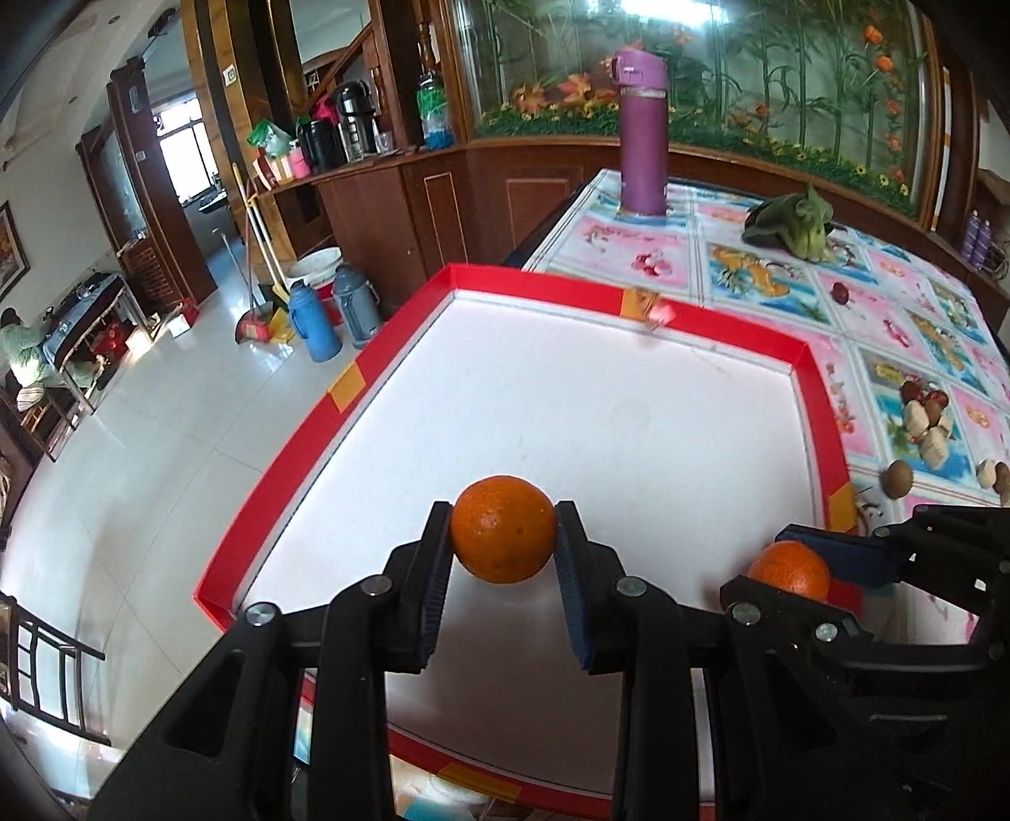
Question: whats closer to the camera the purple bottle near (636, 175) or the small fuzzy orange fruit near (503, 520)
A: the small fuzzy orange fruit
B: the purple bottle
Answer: A: the small fuzzy orange fruit

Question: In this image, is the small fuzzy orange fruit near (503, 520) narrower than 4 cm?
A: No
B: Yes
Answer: B: Yes

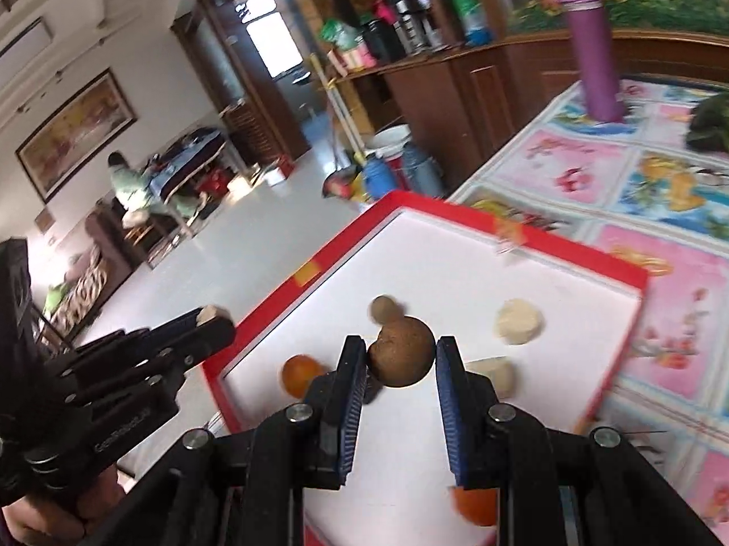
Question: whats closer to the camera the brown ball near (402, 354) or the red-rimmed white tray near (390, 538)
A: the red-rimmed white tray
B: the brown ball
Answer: B: the brown ball

